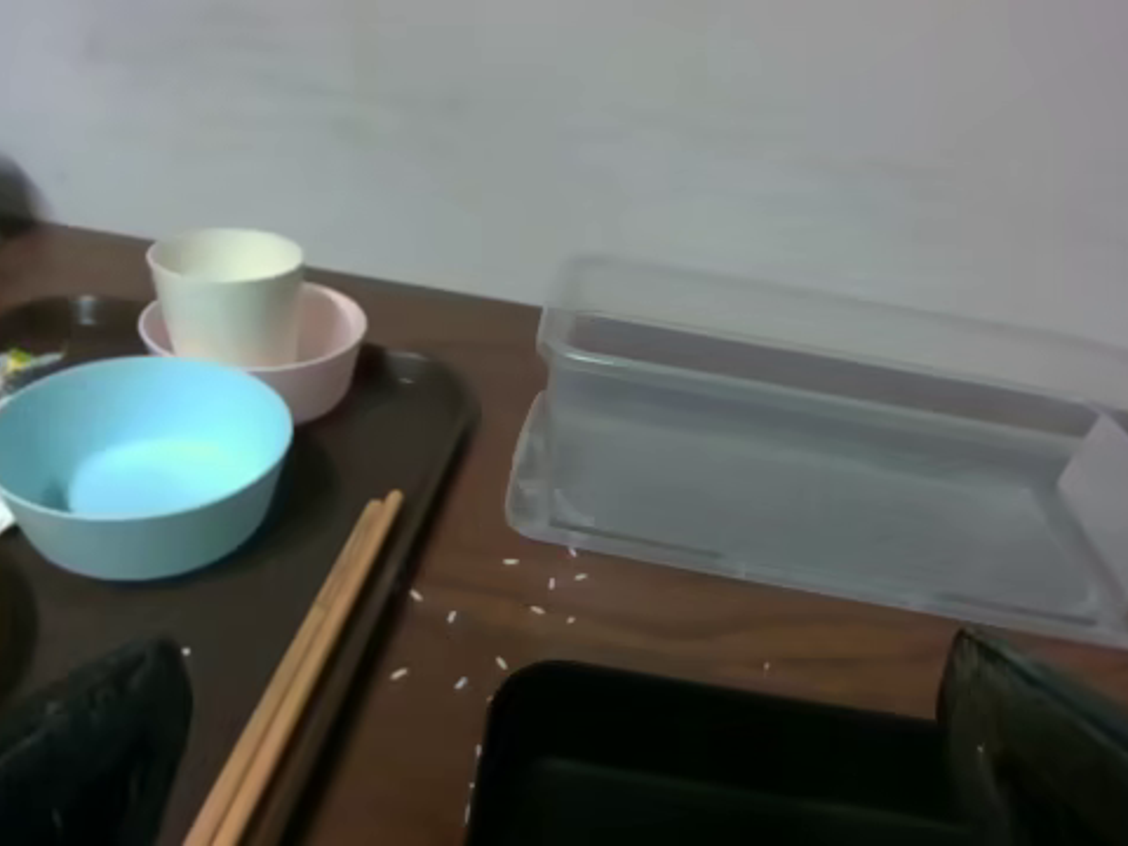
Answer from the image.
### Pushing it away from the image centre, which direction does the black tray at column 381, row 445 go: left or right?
left

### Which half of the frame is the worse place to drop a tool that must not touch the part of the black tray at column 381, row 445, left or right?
left

